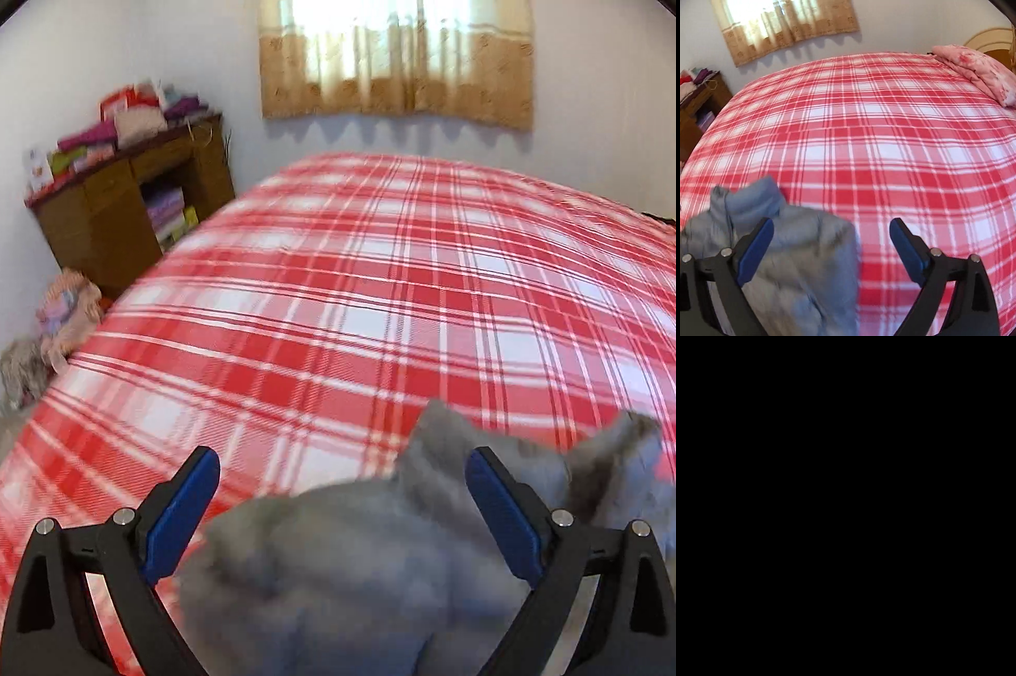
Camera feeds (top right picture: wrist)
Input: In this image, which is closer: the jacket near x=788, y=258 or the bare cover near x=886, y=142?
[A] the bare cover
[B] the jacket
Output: B
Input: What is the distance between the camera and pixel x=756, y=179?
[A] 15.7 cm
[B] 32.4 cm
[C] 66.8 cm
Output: B
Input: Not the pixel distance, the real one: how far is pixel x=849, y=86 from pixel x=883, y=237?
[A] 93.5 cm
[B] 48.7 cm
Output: B
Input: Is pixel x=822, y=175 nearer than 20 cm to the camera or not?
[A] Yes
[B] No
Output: B
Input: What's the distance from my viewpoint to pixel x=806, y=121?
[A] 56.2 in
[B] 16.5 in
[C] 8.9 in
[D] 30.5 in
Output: B
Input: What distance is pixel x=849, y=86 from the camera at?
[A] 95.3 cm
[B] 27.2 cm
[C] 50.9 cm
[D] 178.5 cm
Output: C
